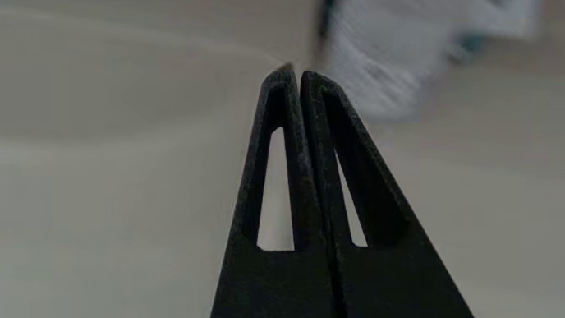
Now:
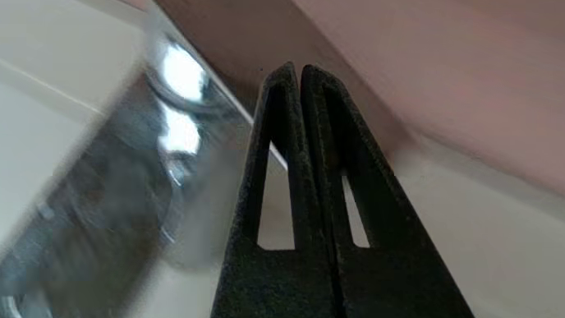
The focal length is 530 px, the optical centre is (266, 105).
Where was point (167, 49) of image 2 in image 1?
out of view
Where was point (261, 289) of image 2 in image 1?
on the gripper
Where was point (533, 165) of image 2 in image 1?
out of view
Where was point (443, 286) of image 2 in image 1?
on the gripper
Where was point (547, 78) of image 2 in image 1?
out of view
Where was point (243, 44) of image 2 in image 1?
out of view
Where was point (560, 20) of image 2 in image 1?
out of view
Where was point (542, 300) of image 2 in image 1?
out of view
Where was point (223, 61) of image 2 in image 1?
out of view
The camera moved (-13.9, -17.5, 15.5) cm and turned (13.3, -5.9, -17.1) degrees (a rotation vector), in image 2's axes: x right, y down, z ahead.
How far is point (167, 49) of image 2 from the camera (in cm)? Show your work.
Same point in image 1: out of view, so can't triangulate
Estimated depth ≈ 13.8 cm
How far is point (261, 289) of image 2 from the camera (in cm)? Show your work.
Same point in image 1: it moves with the camera, so can't triangulate
Estimated depth ≈ 7.4 cm
